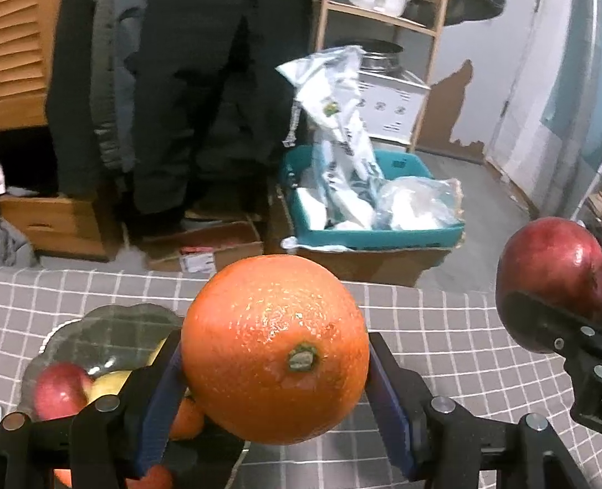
[request] The surface at (218, 336) is how far from the surface at (468, 212)?
a: 155.8 cm
b: 75.7 cm
[reply] a
[request] Please report the distance between the lens and the surface at (333, 247).
a: 59.1 cm
b: 39.9 cm
c: 26.9 cm
d: 87.7 cm
[reply] a
[request] What distance separates the surface at (218, 336) from the camera?
a: 8.6 cm
b: 4.1 cm
c: 2.0 cm
[reply] a
[request] How far is the surface at (458, 349) to the surface at (111, 419)?
a: 46.2 cm
b: 25.8 cm
c: 14.4 cm
d: 82.5 cm
[reply] a
[request] The surface at (111, 419) is how far from the camera?
a: 6.1 cm
b: 3.2 cm
[reply] a
[request] Which one is closer to the lens, the surface at (458, 349) or the surface at (468, 212), in this image?
a: the surface at (458, 349)
b: the surface at (468, 212)
[reply] a
[request] Checking: how far is the surface at (191, 350) from my camera right now?
a: 5.1 cm
b: 8.9 cm
[reply] b
[request] How long would a straight line from the surface at (333, 247) to the surface at (191, 350) be?
a: 51.0 cm
b: 31.0 cm
[reply] a
